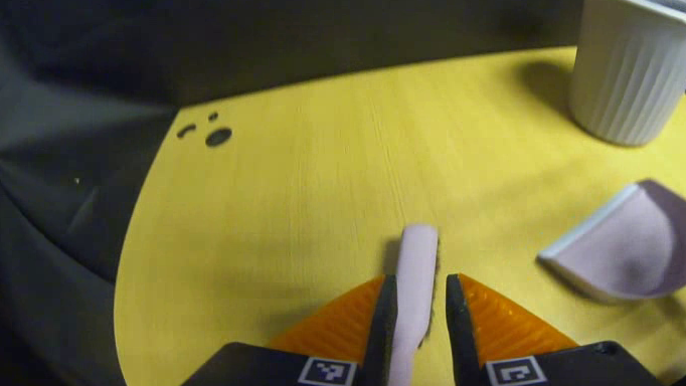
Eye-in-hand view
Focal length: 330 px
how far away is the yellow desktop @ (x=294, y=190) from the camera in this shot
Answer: The depth is 436 millimeters.
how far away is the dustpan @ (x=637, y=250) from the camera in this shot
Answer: The depth is 252 millimeters.
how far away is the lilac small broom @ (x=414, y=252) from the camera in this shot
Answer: The depth is 270 millimeters.
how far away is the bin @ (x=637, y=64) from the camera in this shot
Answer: The depth is 241 millimeters.
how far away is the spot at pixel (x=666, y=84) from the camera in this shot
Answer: The depth is 232 millimeters.
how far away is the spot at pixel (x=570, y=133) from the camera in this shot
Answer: The depth is 394 millimeters.
